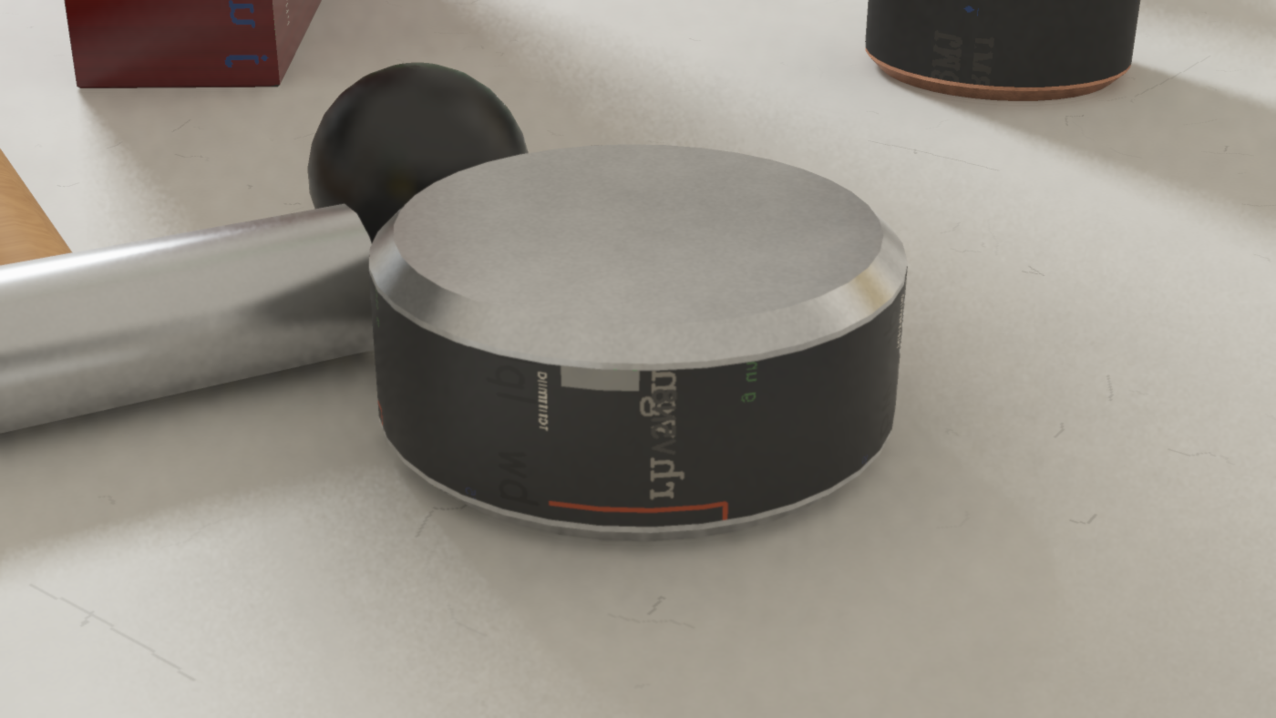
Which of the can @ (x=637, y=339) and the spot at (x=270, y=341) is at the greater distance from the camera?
spot at (x=270, y=341)

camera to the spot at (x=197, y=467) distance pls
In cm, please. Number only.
25.9

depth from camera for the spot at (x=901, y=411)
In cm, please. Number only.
27.8

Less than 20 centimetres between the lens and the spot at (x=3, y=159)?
No.

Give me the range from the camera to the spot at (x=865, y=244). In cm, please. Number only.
25.2

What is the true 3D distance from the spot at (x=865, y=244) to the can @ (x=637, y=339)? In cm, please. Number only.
4.7

